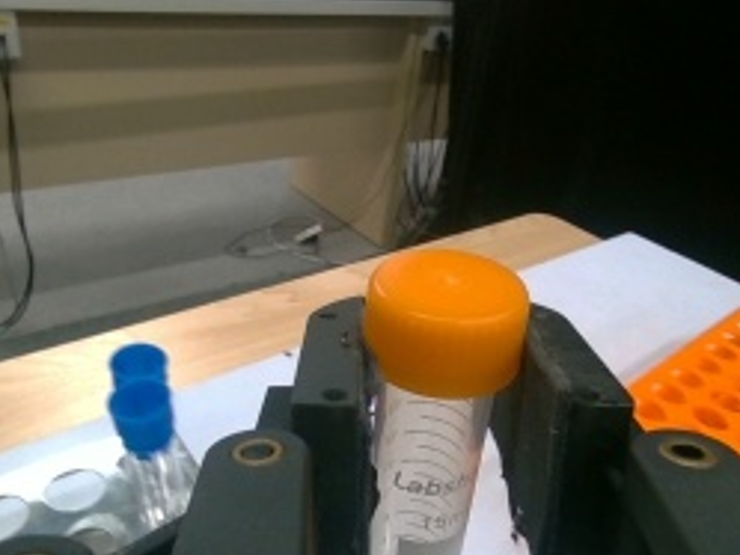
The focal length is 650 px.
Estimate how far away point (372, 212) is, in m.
2.02
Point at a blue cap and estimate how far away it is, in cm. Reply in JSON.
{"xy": [141, 402], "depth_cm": 17.1}
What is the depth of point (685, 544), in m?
0.06
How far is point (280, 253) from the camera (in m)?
1.96
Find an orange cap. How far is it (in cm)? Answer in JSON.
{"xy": [423, 313], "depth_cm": 8.7}
